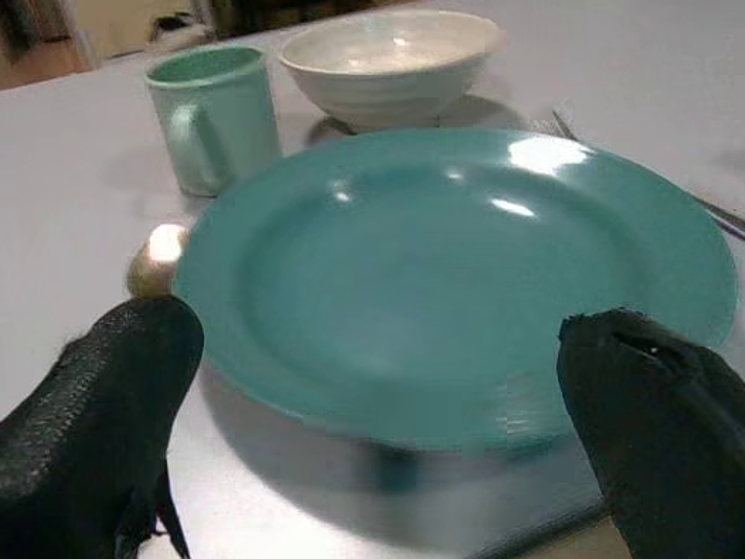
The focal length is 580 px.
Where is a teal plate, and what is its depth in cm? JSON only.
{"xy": [380, 286], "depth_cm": 26.4}
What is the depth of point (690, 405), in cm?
6.8
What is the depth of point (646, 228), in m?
0.249
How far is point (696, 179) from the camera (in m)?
0.327
